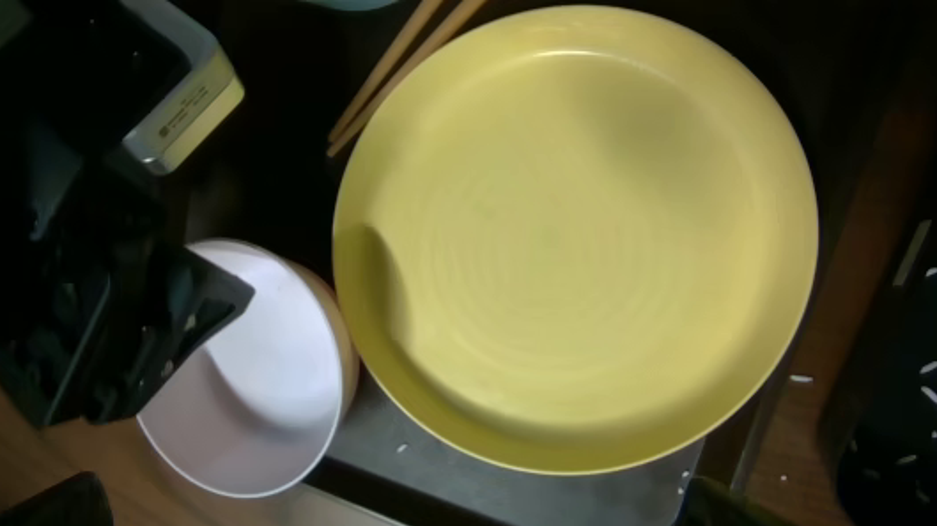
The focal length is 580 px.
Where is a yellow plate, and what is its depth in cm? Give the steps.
Pixel: (574, 232)
Opposite edges: (333, 240), (817, 240)
Size in pixels = 817 - 333 = 484 px
Physical size ≈ 18.7 cm
Depth = focal length * physical size / size in pixels = 580 * 18.7 / 484 = 22.4 cm
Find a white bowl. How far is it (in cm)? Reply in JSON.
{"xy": [240, 418], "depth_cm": 30.8}
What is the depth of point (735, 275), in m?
0.222
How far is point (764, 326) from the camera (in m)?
0.213
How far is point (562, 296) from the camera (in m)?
0.247
